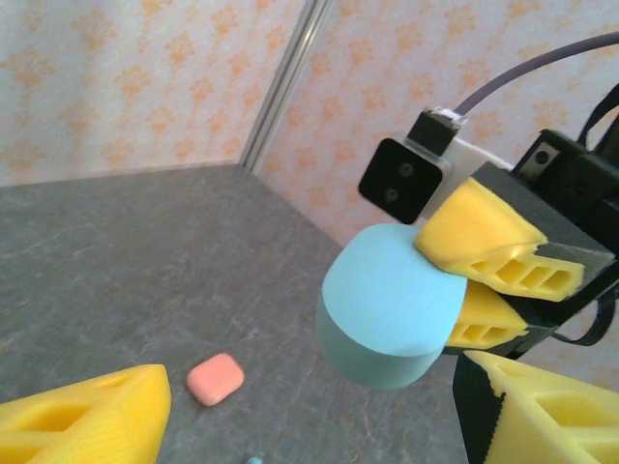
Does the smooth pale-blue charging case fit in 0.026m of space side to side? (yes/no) No.
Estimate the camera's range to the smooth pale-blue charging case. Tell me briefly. The z-distance from the camera to the smooth pale-blue charging case is 0.109m.
